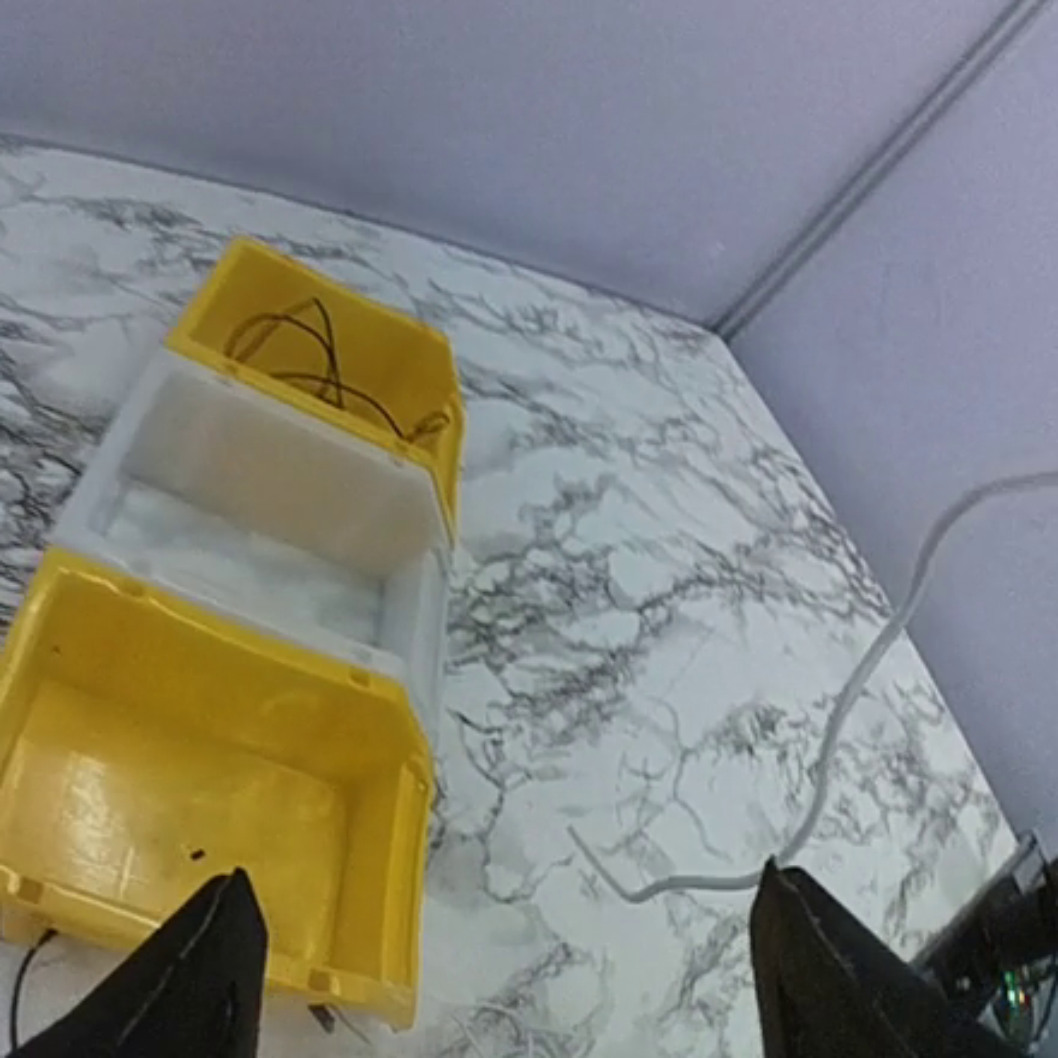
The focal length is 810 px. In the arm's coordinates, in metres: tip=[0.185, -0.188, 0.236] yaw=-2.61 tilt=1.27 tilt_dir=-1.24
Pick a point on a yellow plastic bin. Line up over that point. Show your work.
Yellow plastic bin: pixel (152, 746)
Going straight down, the gripper lands at: (159, 1030)
Error right in the picture ~ -0.024 m
Error up in the picture ~ 0.111 m
Picture right, in the arm's axes = (cos(yaw), sin(yaw)) = (cos(-2.61), sin(-2.61)) = (-0.862, -0.507)
Picture up, in the arm's axes = (-sin(yaw), cos(yaw)) = (0.507, -0.862)
Move = error right * picture right + error up * picture up = -0.024 * (-0.862, -0.507) + 0.111 * (0.507, -0.862) = (0.077, -0.084) m
Goal = tip + move = (0.185, -0.188) + (0.077, -0.084) = (0.262, -0.272) m
Length of the move = sqrt(0.077**2 + (-0.084)**2) = 0.114 m
Lined up to begin with (within 0.02 m)? 0.114 >= 0.02, so no
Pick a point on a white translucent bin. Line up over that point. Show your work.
White translucent bin: pixel (222, 494)
Going straight down, the gripper lands at: (159, 1030)
Error right in the picture ~ -0.025 m (as if seen from straight overhead; perspective puts the point's pixel right of the landing spot)
Error up in the picture ~ 0.247 m
Picture right, in the arm's axes = (cos(yaw), sin(yaw)) = (cos(-2.61), sin(-2.61)) = (-0.862, -0.507)
Picture up, in the arm's axes = (-sin(yaw), cos(yaw)) = (0.507, -0.862)
Move = error right * picture right + error up * picture up = -0.025 * (-0.862, -0.507) + 0.247 * (0.507, -0.862) = (0.147, -0.200) m
Goal = tip + move = (0.185, -0.188) + (0.147, -0.200) = (0.332, -0.388) m
Length of the move = sqrt(0.147**2 + (-0.200)**2) = 0.248 m
Lined up to begin with (within 0.02 m)? 0.248 >= 0.02, so no
